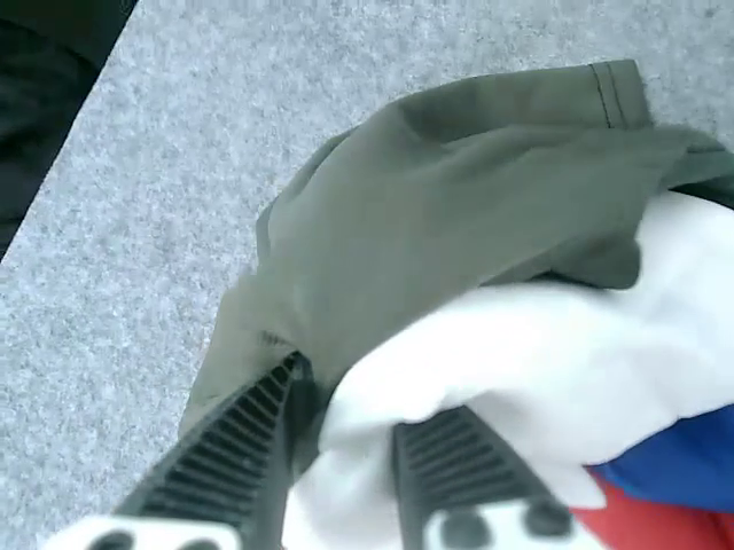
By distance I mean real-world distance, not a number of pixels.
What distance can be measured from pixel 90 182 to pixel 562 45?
0.290 meters

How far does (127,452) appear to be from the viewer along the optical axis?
299 millimetres

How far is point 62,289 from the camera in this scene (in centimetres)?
32.1

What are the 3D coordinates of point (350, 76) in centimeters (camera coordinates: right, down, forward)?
(-0.9, -11.6, 30.1)

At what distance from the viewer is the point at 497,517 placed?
75mm

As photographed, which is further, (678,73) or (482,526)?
(678,73)

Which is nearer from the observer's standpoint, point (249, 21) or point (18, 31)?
point (249, 21)

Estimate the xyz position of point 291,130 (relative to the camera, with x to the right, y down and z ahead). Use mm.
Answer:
(-43, -86, 304)

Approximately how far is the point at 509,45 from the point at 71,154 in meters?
0.275

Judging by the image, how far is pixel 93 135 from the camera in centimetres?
33.1

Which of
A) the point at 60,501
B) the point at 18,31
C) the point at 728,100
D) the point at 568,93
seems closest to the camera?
the point at 568,93

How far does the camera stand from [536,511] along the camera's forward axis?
0.077m

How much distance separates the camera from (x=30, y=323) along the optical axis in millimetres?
323

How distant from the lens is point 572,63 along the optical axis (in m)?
0.275

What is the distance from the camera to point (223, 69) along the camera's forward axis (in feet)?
1.045

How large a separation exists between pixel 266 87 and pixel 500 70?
0.136 meters

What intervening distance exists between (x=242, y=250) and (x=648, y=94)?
232 mm
